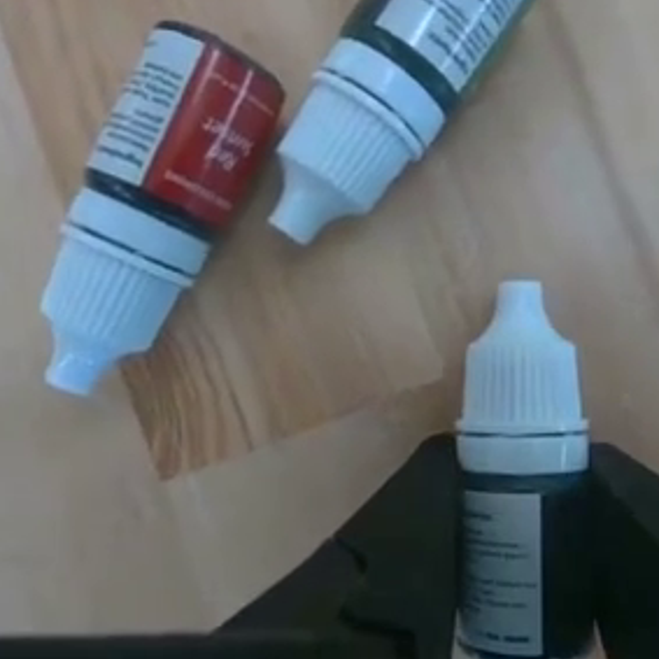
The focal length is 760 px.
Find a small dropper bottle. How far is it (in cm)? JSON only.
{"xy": [522, 427], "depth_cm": 8.3}
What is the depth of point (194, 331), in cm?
9.6
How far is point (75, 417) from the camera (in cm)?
9.5
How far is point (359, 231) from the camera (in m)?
0.10
